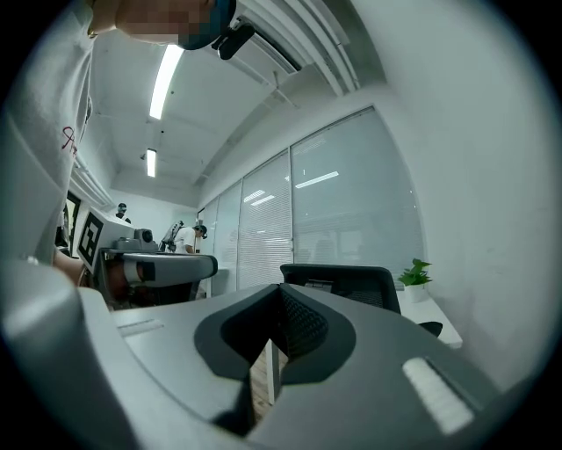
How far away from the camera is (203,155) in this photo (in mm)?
3023

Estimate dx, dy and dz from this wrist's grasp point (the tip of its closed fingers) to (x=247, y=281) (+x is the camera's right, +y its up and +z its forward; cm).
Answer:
(-51.6, -83.7, 175.2)

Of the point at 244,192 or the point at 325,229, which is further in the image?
the point at 244,192

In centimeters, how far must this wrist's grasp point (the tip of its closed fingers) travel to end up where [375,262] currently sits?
108.2

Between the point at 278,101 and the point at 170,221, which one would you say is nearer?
the point at 278,101

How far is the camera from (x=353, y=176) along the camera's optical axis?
107.8 centimetres

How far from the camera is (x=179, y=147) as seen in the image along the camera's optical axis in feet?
8.508

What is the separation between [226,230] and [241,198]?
741mm

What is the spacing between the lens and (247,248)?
1.962 m

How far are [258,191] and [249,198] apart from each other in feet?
0.763

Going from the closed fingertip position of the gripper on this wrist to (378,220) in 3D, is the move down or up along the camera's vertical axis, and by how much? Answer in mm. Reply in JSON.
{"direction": "up", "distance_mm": 71}

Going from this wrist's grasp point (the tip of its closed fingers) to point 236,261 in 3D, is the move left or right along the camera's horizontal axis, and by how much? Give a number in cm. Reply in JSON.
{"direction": "left", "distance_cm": 75.6}

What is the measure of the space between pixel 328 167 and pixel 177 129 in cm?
323.4

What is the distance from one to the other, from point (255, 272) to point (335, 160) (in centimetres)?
167.7

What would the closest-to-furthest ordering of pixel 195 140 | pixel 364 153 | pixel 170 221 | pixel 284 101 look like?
pixel 364 153 → pixel 284 101 → pixel 195 140 → pixel 170 221

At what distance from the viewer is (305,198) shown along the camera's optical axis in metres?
1.401

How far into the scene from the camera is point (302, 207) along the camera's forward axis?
1.406 meters

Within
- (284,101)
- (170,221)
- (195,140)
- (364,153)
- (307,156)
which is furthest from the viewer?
(170,221)

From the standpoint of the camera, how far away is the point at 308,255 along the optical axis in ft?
4.164

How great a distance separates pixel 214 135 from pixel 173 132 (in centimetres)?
98.8

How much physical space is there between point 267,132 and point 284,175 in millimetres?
1117

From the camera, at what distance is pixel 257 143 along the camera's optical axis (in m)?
2.236

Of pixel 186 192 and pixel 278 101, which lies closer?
pixel 278 101

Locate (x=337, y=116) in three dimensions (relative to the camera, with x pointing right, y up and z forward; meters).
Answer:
(0.635, 1.213, 1.213)

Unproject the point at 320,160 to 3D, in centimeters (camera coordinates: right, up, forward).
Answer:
(41.4, 67.6, 133.8)

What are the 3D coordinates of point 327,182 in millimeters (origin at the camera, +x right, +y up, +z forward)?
(455, 398, 1247)

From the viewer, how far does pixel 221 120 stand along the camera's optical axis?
2139 millimetres
